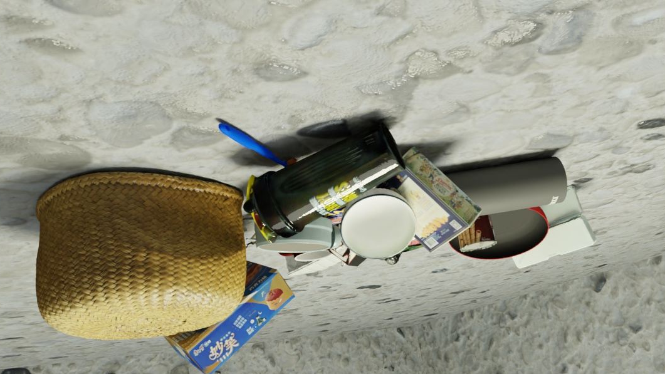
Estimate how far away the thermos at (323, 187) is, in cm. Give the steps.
Opposite edges: (244, 210), (395, 141)
Actual span across the line of sight: about 22.5 cm
Apparent span = sqrt((395 - 244)^2 + (210 - 141)^2) = 166 px
Focal length: about 580 px
Distance = focal length * actual span / apparent span = 580 * 22.5 / 166 = 78.6 cm
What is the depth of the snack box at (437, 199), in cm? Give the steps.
Opposite edges: (402, 156), (473, 223)
Actual span across the line of sight: about 15.4 cm
Apparent span = sqrt((473 - 402)^2 + (223 - 156)^2) = 98 px
Distance = focal length * actual span / apparent span = 580 * 15.4 / 98 = 91.1 cm
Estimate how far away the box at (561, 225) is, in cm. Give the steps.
Opposite edges: (512, 258), (590, 226)
Actual span across the line of sight: about 18.4 cm
Apparent span = sqrt((590 - 512)^2 + (258 - 226)^2) = 84 px
Distance = focal length * actual span / apparent span = 580 * 18.4 / 84 = 127.0 cm
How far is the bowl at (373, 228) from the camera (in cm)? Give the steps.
Opposite edges: (340, 225), (415, 224)
Actual span across the line of sight: about 11.9 cm
Apparent span = sqrt((415 - 340)^2 + (225 - 224)^2) = 75 px
Distance = focal length * actual span / apparent span = 580 * 11.9 / 75 = 92.0 cm
